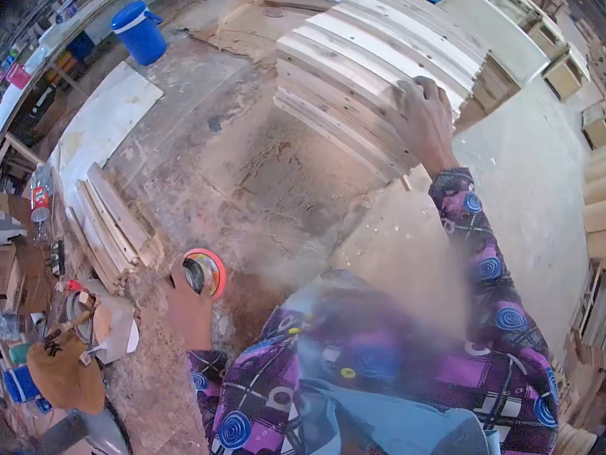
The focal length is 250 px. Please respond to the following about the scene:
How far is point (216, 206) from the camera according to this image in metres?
0.52

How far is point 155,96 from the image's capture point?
0.56 m

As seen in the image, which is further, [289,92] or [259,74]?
[259,74]

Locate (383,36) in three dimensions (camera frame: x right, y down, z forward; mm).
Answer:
(146, -371, 359)

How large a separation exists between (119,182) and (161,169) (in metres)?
0.15

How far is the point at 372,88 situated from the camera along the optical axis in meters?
0.33

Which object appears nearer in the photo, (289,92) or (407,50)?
(407,50)

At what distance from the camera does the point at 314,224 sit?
1.649ft

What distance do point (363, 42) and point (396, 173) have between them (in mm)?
273

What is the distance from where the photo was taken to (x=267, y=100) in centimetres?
55.4

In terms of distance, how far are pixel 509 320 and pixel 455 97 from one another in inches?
14.29

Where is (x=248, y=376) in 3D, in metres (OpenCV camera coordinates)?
(-0.058, 0.152, 0.219)

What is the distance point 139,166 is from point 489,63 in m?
1.92

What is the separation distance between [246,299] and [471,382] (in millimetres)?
421

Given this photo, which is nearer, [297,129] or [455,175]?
[455,175]

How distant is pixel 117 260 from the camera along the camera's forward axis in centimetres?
45.2

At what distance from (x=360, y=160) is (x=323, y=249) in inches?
8.13

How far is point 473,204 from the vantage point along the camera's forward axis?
0.28 metres

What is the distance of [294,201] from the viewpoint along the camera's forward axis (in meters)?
0.51

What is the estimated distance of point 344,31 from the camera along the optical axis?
0.36 metres

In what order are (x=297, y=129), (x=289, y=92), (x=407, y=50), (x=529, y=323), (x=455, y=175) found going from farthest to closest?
(x=297, y=129) → (x=289, y=92) → (x=407, y=50) → (x=455, y=175) → (x=529, y=323)

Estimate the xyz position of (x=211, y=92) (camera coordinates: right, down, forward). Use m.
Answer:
(-0.249, -0.361, 0.564)

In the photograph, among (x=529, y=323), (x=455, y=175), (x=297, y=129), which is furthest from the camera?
(x=297, y=129)
